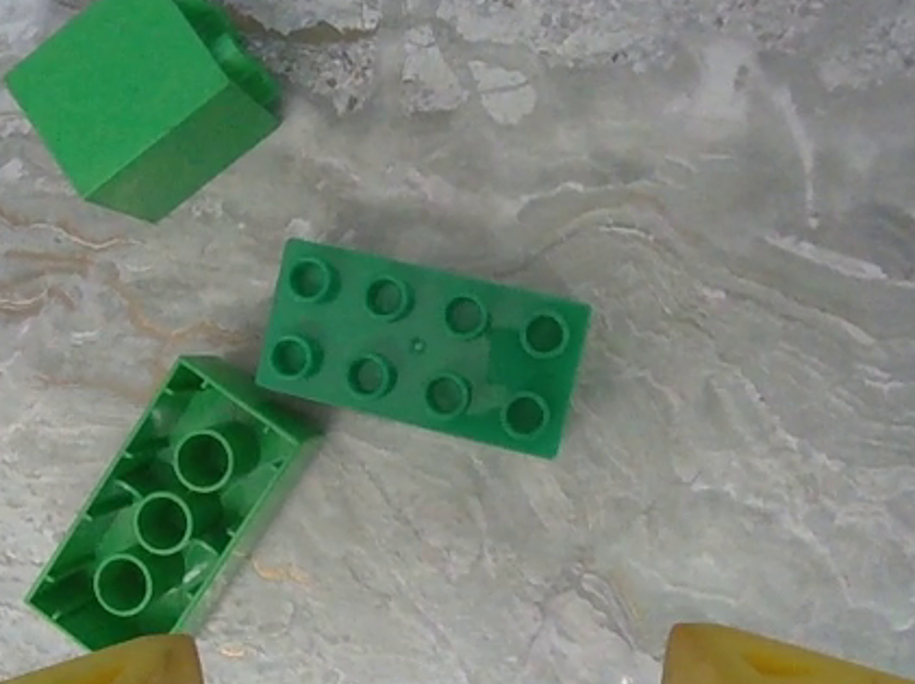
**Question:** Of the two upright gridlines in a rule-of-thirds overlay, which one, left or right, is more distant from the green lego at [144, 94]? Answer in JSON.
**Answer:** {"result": "right"}

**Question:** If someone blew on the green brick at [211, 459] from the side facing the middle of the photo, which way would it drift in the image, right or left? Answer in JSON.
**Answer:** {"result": "left"}

